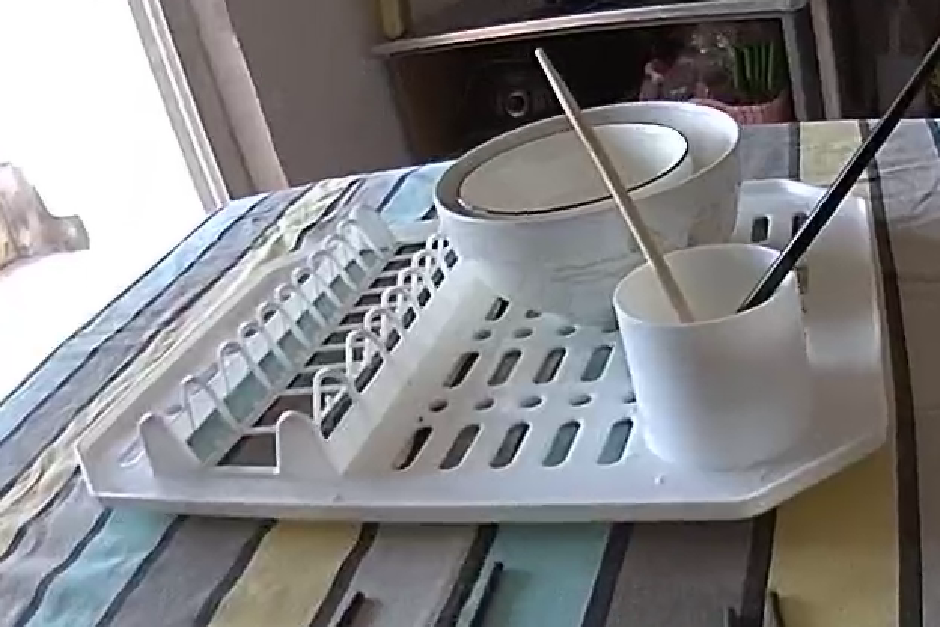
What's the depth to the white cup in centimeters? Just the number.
31.0
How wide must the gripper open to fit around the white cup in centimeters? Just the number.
6.2
